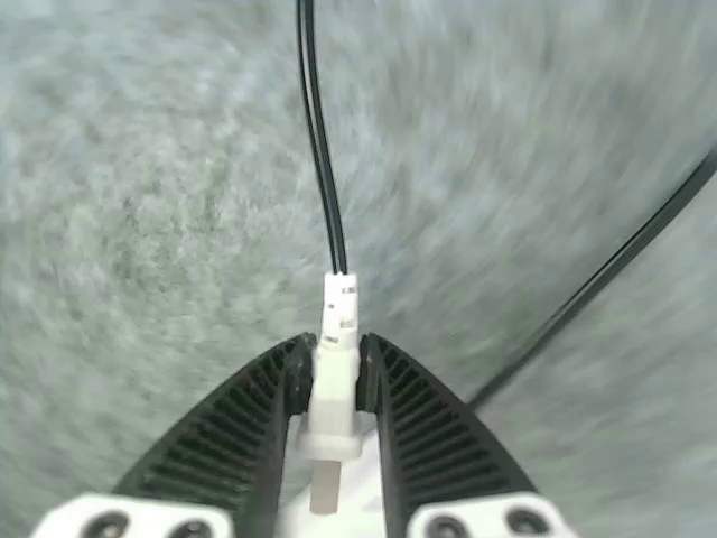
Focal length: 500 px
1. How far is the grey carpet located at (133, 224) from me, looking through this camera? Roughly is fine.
Somewhere near 6 in.
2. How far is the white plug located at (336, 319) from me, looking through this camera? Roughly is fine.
Somewhere near 5 in.
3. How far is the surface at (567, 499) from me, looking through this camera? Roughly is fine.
Somewhere near 7 in.
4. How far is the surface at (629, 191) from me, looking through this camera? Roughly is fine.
Somewhere near 6 in.
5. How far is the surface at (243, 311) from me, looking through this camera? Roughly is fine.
Somewhere near 6 in.
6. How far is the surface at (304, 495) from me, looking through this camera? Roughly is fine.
Somewhere near 7 in.
